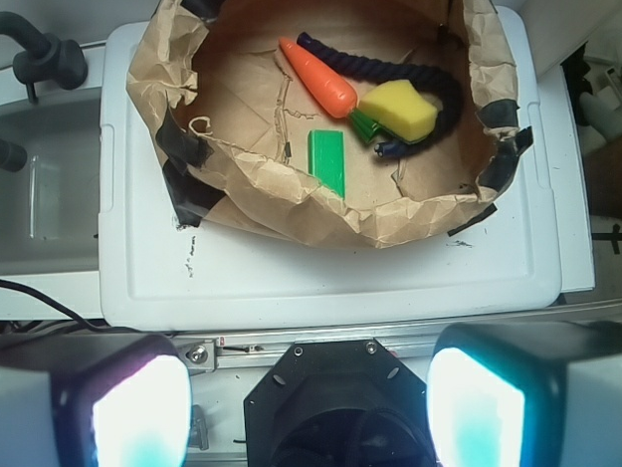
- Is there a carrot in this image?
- Yes.
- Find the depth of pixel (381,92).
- About 0.271 metres.
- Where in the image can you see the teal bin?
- This image doesn't seem to have a teal bin in it.
